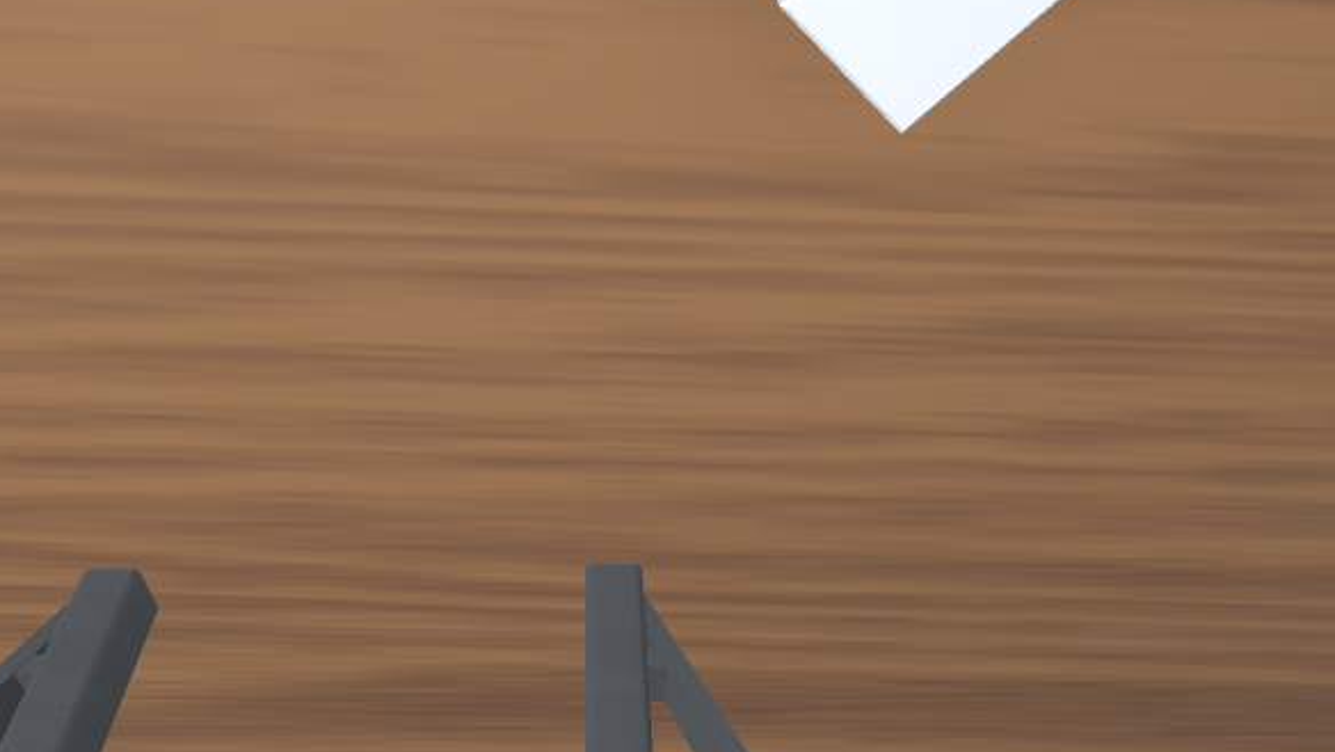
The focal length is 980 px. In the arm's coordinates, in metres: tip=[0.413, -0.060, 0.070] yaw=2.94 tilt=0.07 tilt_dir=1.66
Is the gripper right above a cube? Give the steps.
Cube: pixel (910, 5)
Where the gripper would land: (428, 213)
Gap right in the image: about 0.081 m
Gap up in the image: about 0.053 m
Image right, in the arm's axes = (cos(yaw), sin(yaw)) = (cos(2.94), sin(2.94)) = (-0.980, 0.200)
Image up, in the arm's axes = (-sin(yaw), cos(yaw)) = (-0.200, -0.980)
Move = gap right * image right + gap up * image up = 0.081 * (-0.980, 0.200) + 0.053 * (-0.200, -0.980) = (-0.090, -0.036) m
New position = tip + move = (0.413, -0.060) + (-0.090, -0.036) = (0.323, -0.096) m
Length of the move = sqrt((-0.090)^2 + (-0.036)^2) = 0.097 m
Lined up (within 0.02 m)? 0.097 >= 0.02, so no
